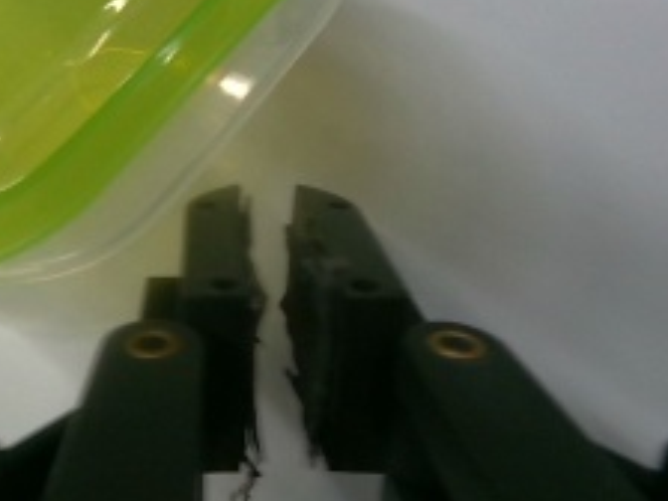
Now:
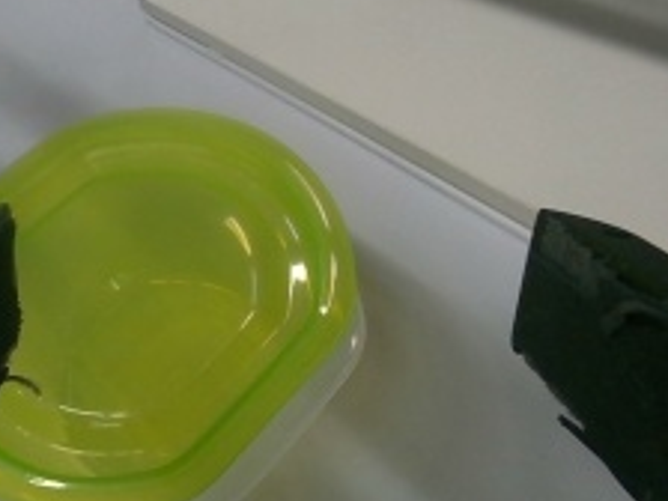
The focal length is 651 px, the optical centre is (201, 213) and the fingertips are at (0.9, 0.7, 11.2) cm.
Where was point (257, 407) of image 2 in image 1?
[155, 92]
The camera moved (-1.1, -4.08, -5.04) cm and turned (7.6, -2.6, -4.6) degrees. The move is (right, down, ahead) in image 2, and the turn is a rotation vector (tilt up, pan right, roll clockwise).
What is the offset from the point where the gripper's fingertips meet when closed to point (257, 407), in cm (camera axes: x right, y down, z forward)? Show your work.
In image 1: (155, 92)
Lens distortion: small
Corrected for the turn = (155, 92) rotated by (-7.6, 2.6, 4.6) degrees = (191, 178)
Disparity in y = 178 - 407 = -229 px
Pixels from centre = 178 - 213 = -35 px
Depth = (focal length × move down - pixels from centre × move ahead) / disparity = (651 × (-4.08) - (-35) × (-5.04)) / (-229) = (-2656.08 - 176.4) / (-229) = -2832.48 / (-229) = 12.4 cm
Right of the camera = (x - centre x) × depth / focal length = (257 - 201) × 12.4 / 651 = 1.1 cm
Down from the camera = (y - centre y) × depth / focal length = (407 - 213) × 12.4 / 651 = 3.7 cm
From the fingertips = (right, down, depth) - fingertips = (1.1, 3.7, 12.4) - (0.9, 0.7, 11.2) = (0.2, 3.0, 1.2) cm
Between the fingers? no
